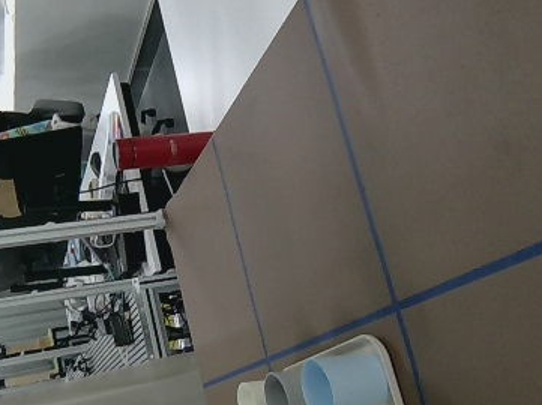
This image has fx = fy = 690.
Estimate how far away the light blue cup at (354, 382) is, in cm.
77.8
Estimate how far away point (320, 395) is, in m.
0.794
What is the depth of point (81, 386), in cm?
199.4
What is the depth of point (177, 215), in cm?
146.9
